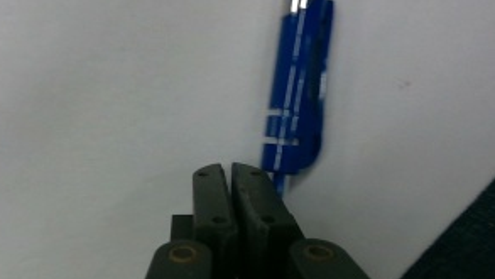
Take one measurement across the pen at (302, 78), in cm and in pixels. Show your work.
Physical size ≈ 1.5 cm
Edge pixels: (273, 75), (325, 82)
Apparent size = √((325 - 273)² + (82 - 75)²) = 52 px
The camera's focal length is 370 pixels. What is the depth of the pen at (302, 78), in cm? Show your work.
Distance from the camera = focal length · physical size / apparent size = 370 · 1.5 / 52 = 10.7 cm
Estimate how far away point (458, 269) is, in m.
0.105
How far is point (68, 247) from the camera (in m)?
0.123
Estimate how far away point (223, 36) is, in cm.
11.2
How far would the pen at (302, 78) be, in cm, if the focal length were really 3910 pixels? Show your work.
Distance from the camera = focal length · physical size / apparent size = 3910 · 1.5 / 52 = 112.8 cm
